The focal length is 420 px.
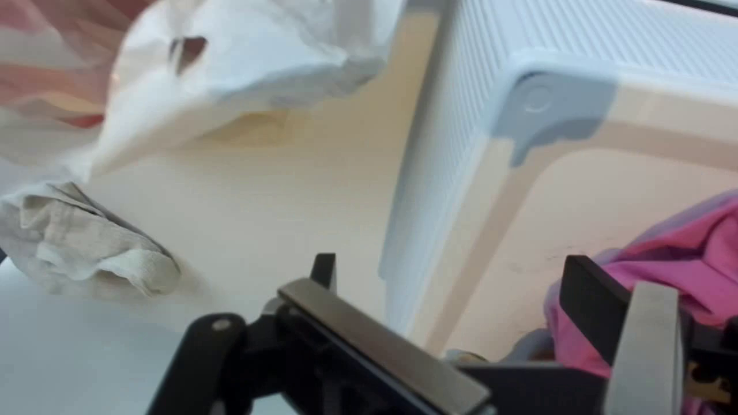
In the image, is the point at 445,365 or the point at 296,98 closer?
the point at 445,365

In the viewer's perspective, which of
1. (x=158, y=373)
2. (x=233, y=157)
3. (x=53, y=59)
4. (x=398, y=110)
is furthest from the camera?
(x=158, y=373)

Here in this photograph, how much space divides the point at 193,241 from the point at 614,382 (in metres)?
0.564

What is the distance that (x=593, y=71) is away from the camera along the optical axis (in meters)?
0.190

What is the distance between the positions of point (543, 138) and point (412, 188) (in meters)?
0.179

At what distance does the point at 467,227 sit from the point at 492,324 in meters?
0.121

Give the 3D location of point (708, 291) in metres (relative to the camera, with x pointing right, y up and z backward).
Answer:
(0.194, -0.047, -0.243)

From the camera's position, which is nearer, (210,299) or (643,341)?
(643,341)

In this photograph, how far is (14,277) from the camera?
3.958 ft

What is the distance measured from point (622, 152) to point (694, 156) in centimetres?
3.4

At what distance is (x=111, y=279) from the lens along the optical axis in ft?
1.947

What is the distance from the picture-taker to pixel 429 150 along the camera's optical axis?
328mm

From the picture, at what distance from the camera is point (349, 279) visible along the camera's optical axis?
0.576 meters

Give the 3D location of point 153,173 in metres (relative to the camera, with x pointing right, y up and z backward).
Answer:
(-0.248, 0.041, -0.484)

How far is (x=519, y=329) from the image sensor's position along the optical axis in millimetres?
343

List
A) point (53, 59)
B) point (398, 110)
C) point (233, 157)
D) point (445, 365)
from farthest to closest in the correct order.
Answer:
point (233, 157), point (398, 110), point (53, 59), point (445, 365)

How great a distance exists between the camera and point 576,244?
10.65 inches

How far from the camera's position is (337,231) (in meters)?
0.514

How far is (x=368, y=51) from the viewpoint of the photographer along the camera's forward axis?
23.8 centimetres

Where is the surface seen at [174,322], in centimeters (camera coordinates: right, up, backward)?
(-33.8, -19.5, -73.1)

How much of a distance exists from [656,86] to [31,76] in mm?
320

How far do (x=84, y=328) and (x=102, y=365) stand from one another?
12.2cm

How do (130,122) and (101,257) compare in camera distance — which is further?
(101,257)
